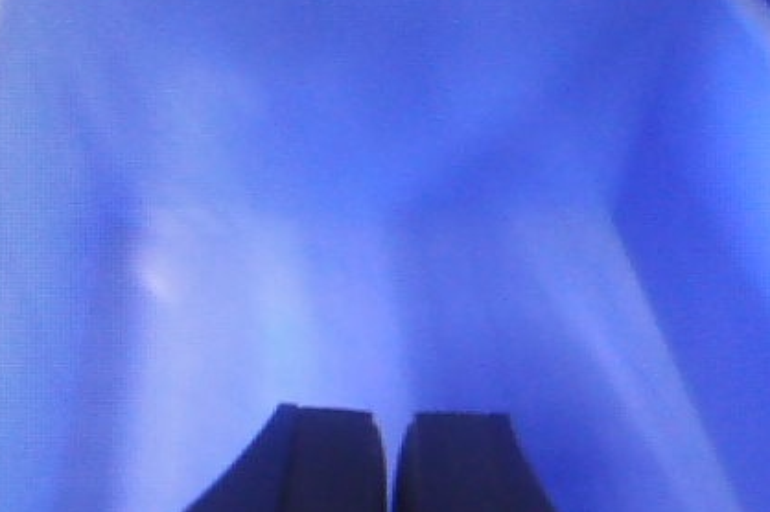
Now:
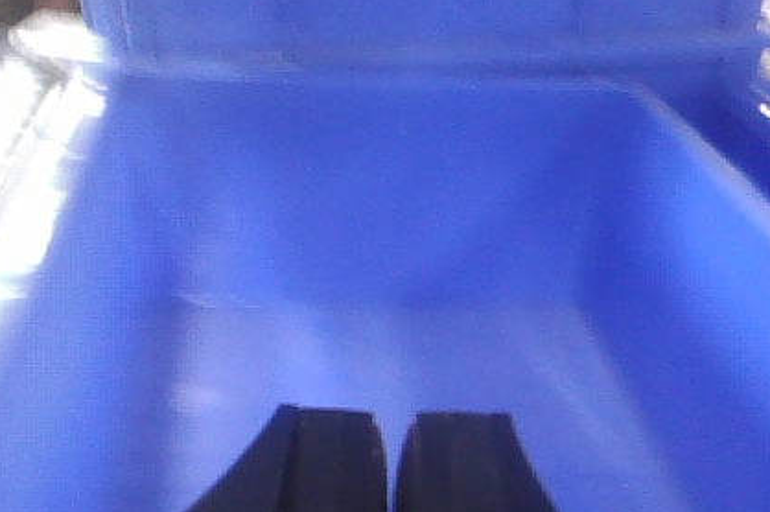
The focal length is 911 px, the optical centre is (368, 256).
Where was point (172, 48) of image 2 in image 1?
out of view
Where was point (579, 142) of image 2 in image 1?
[626, 23]
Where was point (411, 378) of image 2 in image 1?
[409, 323]
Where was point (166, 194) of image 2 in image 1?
[99, 96]
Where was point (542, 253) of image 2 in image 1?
[570, 156]
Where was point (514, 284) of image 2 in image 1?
[534, 192]
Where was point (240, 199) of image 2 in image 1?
[194, 101]
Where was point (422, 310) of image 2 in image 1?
[423, 225]
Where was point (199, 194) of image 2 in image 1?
[142, 96]
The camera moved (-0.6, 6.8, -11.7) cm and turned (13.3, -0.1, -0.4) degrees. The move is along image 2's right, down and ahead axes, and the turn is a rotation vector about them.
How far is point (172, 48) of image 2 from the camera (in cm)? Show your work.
Same point in image 1: out of view, so can't triangulate
Estimated depth ≈ 58.1 cm
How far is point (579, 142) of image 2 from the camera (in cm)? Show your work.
Same point in image 1: (626, 23)
Lens distortion: small
With the camera's turn undone = (626, 23) rotated by (-13.3, 0.1, 0.4) degrees = (621, 241)
Disparity in y = 241 - 142 = 99 px
Pixels from centre = 241 - 256 = -15 px
Depth = (focal length × move down - pixels from centre × move ahead) / disparity = (911 × 6.8 - (-15) × (-11.7)) / 99 = (6194.8 - 175.5) / 99 = 6019.3 / 99 = 60.8 cm
